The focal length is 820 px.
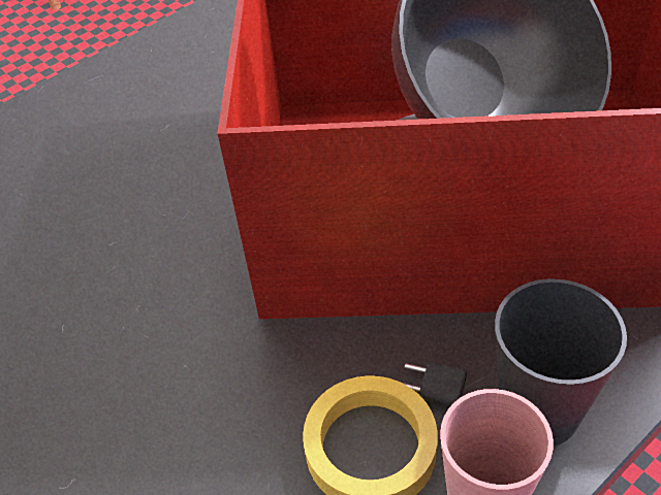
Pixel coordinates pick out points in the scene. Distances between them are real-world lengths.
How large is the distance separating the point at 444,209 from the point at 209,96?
1.389ft

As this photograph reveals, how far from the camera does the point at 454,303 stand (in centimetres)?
71.6

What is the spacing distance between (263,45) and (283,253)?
0.241m

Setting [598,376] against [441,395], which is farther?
[441,395]

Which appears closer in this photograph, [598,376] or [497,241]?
[598,376]

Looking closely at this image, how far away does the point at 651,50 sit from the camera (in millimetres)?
841

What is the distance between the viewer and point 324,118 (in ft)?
2.978

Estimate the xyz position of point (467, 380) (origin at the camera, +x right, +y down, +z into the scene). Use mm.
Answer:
(114, 110, 681)

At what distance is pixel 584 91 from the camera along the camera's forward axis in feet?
2.303

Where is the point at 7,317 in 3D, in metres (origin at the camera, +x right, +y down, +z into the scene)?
(-0.299, 0.065, 0.757)

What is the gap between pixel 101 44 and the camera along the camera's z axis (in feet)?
7.127

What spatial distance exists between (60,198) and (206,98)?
0.678ft

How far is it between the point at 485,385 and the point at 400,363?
7.3 cm

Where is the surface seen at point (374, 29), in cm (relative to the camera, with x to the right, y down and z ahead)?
(4.5, -22.6, 84.9)

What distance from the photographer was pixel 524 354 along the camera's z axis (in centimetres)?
65.0

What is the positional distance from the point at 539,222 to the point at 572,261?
0.059m

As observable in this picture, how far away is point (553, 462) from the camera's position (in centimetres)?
62.9

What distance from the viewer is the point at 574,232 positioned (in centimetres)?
64.5

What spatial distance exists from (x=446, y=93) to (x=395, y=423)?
288 millimetres

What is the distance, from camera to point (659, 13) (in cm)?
81.3
